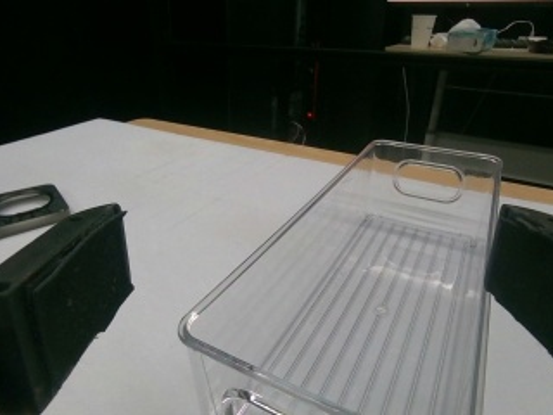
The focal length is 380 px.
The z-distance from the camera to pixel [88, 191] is 41.3 centimeters.
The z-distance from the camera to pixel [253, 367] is 12.3 centimeters.
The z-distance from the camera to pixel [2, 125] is 107.0 centimeters.
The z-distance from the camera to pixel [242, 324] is 17.9 centimeters.
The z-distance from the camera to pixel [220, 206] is 37.9 centimeters.
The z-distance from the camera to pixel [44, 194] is 38.4 centimeters.
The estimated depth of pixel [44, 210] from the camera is 34.9 centimeters.
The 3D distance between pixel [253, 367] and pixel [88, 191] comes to 35.9 centimeters.
